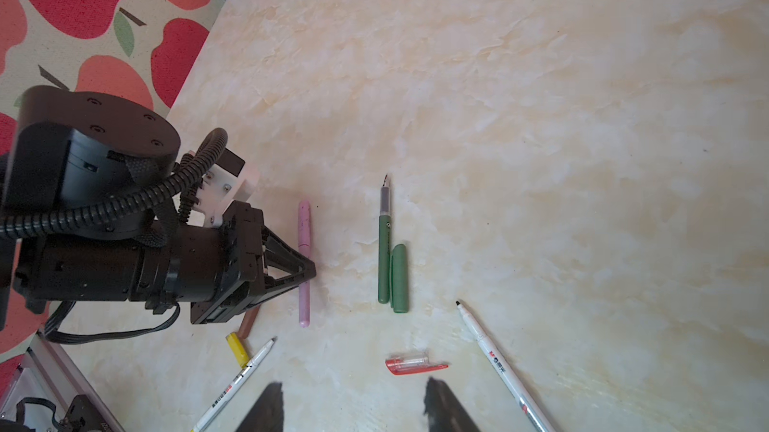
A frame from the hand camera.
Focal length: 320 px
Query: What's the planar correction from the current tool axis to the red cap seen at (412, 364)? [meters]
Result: To line the gripper up with the red cap seen at (412, 364) in its own frame, it should move 0.051 meters to the right and 0.139 meters down.
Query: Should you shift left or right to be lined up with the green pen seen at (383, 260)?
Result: My answer: right.
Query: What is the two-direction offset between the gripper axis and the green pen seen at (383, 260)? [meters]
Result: You'd move 0.031 meters to the right and 0.087 meters down.
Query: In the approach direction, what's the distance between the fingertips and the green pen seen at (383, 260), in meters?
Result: 0.194 meters or so.
